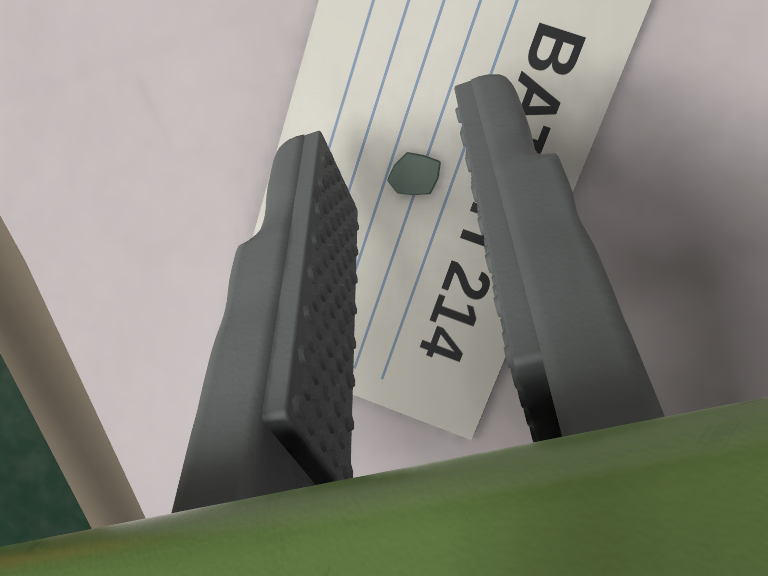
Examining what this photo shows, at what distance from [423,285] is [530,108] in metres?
0.052

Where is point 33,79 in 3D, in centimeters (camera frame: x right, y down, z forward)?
(-9.9, -5.9, 17.6)

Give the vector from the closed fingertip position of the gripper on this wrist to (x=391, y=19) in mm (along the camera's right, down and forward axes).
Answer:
(-2, -29, 13)

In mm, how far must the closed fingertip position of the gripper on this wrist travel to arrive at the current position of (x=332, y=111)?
28

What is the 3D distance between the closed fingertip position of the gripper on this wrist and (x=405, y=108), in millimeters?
19

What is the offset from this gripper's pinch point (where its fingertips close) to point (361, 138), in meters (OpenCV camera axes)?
(-0.009, -0.001, 0.021)

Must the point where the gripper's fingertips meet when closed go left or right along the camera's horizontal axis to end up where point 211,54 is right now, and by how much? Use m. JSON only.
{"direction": "left", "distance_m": 0.049}

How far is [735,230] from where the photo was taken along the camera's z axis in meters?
0.154

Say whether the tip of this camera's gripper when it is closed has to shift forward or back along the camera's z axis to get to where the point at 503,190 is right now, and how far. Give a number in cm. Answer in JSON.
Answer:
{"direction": "back", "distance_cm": 5.0}

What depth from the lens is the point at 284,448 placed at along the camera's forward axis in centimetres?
8.1

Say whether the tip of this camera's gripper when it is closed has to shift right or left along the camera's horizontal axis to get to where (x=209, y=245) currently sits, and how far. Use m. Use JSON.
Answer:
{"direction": "left", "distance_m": 0.053}

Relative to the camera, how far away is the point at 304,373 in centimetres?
8.5

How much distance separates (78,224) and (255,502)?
154 mm

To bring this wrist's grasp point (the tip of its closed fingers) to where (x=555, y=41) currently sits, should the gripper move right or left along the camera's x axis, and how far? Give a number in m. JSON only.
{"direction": "right", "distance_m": 0.037}

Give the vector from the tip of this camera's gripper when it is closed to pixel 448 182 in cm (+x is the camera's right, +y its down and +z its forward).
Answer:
(1.3, 1.1, 1.9)

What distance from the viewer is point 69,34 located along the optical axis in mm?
171

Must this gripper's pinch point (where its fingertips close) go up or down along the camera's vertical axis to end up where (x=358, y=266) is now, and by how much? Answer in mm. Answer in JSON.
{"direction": "down", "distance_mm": 32}

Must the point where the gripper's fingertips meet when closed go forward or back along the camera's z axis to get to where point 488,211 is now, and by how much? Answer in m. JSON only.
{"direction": "back", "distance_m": 0.051}

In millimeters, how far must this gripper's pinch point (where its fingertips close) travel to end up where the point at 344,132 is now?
25
